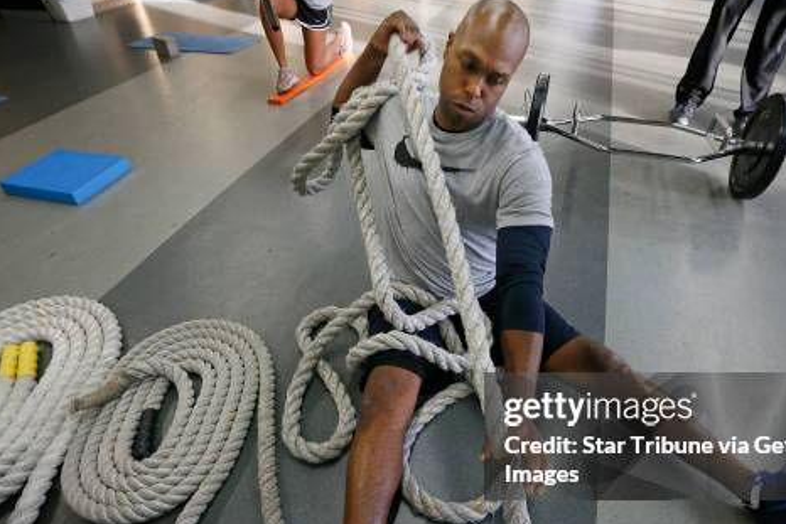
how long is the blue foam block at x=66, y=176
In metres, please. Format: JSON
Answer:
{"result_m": 0.52}
